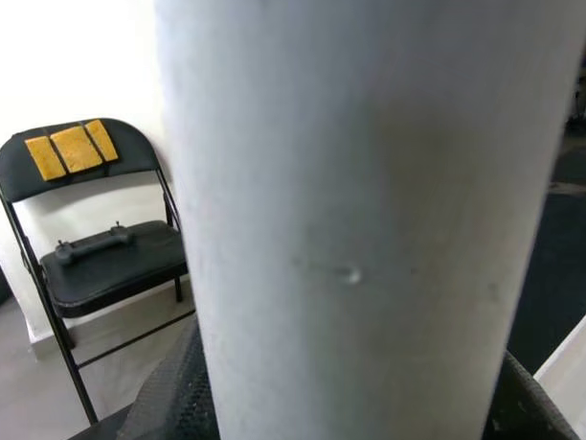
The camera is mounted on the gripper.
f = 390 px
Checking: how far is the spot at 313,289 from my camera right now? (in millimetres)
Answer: About 52mm.
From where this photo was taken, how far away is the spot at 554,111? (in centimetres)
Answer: Roughly 4.8cm.
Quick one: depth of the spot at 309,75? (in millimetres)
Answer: It's 42mm away.
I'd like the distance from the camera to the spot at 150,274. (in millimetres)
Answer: Somewhere near 982mm.
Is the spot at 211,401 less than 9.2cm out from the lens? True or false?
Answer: True.
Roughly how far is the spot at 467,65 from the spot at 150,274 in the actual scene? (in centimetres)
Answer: About 102.6cm.
